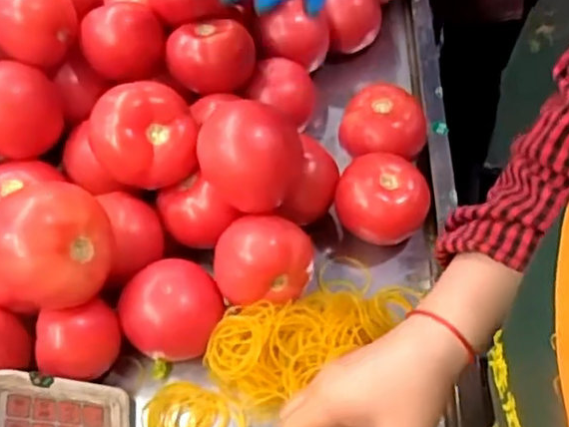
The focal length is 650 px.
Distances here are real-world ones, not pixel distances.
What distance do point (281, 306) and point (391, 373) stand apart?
0.15 metres

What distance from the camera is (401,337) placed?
1.225ft

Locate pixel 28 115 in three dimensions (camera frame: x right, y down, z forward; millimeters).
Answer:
(-196, -74, 538)

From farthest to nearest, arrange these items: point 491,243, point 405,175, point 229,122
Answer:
point 405,175 → point 229,122 → point 491,243

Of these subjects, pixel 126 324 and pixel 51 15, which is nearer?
pixel 126 324

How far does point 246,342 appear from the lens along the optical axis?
0.47 meters

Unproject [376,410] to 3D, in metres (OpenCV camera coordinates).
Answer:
(0.053, 0.112, 0.357)

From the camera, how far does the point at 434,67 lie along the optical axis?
64.7cm

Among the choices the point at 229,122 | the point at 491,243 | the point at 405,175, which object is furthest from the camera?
the point at 405,175

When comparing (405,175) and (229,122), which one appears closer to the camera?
(229,122)

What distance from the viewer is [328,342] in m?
0.47

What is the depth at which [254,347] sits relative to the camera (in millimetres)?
467

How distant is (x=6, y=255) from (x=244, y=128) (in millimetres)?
177

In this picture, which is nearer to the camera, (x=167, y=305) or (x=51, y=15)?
(x=167, y=305)

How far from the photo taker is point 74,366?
1.538 ft

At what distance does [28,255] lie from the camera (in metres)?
0.43

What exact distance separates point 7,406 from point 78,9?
13.04 inches

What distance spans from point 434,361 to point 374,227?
0.18 meters

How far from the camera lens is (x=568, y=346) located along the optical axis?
0.23 meters

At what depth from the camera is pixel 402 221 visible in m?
0.52

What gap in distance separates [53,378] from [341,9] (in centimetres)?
44.2

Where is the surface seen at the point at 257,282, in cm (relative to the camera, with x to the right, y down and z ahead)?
(-1.9, 5.2, 48.4)

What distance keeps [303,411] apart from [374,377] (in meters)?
0.05
